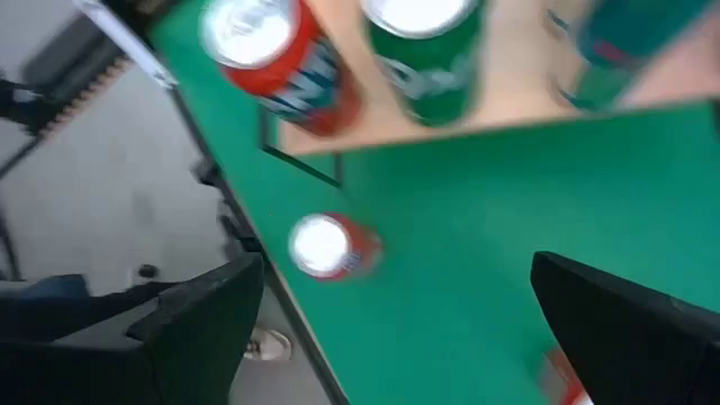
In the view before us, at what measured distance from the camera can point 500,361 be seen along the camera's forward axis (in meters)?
0.39

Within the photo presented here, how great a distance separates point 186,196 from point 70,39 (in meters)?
1.01

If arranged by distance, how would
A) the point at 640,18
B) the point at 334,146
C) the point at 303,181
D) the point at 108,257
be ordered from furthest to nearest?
the point at 108,257, the point at 303,181, the point at 334,146, the point at 640,18

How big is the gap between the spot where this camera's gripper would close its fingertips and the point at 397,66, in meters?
0.12

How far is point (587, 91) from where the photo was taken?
0.23 meters

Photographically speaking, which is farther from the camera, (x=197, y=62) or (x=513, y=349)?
(x=197, y=62)

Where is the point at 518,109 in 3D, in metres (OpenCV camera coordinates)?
(0.119, -0.072, 0.274)

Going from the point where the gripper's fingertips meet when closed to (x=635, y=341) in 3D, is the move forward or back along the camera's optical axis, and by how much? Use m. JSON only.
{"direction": "back", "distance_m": 0.039}

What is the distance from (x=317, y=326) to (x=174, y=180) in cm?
140.2

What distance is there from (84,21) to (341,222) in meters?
0.63

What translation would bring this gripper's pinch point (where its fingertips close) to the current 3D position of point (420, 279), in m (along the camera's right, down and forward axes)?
(0.058, 0.069, 0.313)

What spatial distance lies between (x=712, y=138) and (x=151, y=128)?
1885 mm

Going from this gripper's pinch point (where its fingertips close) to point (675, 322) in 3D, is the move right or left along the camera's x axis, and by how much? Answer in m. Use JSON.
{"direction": "right", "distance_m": 0.045}

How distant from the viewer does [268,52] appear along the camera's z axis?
0.20m

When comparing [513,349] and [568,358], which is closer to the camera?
[568,358]

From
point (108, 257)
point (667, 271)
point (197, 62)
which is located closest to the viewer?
point (667, 271)

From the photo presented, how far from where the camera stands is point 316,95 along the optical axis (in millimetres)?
233

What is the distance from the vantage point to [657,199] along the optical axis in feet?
1.20

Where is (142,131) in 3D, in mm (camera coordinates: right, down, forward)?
(-1025, -343, 1681)

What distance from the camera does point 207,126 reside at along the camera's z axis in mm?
533

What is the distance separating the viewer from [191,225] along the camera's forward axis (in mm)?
1539

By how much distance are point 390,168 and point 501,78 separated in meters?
0.19

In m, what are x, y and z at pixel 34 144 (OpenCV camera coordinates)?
(-1.724, -0.315, 1.887)

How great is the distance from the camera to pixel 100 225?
1.69m

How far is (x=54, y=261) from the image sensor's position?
174.8cm

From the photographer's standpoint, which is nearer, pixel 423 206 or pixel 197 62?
pixel 423 206

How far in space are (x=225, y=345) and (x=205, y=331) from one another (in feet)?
0.03
